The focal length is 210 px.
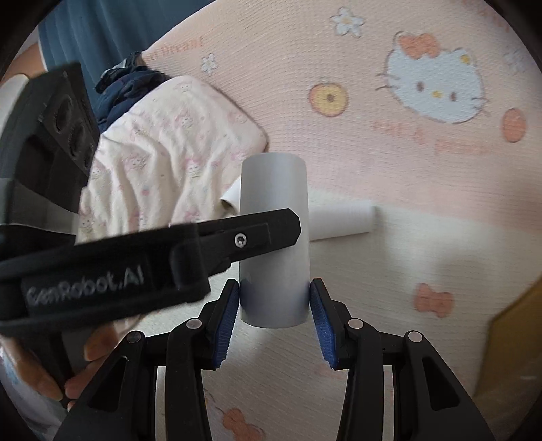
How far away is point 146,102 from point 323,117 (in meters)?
0.38

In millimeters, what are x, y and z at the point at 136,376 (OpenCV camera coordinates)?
(-47, 51, 47)

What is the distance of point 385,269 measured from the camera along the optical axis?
0.21 meters

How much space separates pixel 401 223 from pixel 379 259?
0.217 ft

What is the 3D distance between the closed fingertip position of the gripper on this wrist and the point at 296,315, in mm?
26

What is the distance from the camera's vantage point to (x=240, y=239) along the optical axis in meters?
0.09

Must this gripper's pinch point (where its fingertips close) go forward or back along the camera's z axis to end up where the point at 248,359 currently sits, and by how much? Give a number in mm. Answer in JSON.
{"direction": "forward", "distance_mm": 71}

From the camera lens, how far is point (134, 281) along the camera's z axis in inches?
2.09

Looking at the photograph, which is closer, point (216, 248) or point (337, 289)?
point (216, 248)

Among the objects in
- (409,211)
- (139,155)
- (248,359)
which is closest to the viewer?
(248,359)

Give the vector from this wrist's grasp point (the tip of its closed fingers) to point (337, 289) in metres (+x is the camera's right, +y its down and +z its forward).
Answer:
(0.075, 0.034, 0.093)

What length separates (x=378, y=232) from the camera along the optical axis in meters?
0.25

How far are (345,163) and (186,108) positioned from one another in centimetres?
32.7

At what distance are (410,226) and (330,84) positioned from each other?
25.3 centimetres

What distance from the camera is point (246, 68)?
326mm

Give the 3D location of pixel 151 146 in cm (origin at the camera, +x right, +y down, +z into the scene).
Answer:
(-22.4, -15.3, 32.5)

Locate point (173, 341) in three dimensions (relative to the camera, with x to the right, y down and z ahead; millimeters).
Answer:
(-37, 43, 65)

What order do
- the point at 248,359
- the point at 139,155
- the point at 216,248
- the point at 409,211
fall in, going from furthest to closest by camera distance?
the point at 139,155
the point at 409,211
the point at 248,359
the point at 216,248

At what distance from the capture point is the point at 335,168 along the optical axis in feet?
1.10

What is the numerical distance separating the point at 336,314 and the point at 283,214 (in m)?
0.06

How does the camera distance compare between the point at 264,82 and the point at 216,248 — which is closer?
the point at 216,248

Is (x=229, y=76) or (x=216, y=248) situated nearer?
(x=216, y=248)

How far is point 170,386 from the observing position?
0.04 m

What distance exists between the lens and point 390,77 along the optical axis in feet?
0.71

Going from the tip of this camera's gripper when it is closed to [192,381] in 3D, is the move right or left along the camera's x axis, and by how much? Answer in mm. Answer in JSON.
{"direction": "left", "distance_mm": 25}

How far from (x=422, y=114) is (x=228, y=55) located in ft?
1.25

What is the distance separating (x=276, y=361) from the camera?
0.19 metres
